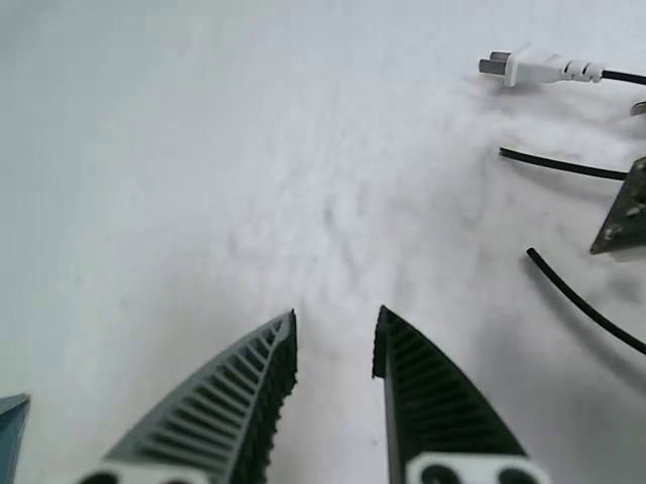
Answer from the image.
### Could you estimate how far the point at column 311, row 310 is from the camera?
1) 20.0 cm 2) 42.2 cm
1) 20.0 cm

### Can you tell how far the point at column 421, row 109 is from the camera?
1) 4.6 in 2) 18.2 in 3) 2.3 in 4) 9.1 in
4) 9.1 in

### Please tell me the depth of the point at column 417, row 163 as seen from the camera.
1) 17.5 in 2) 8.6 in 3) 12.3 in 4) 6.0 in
2) 8.6 in

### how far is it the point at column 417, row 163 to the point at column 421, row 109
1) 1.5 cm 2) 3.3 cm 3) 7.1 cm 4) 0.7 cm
2) 3.3 cm

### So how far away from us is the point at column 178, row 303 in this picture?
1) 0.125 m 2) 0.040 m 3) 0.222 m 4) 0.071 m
3) 0.222 m

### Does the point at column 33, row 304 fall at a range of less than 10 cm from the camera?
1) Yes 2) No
2) No

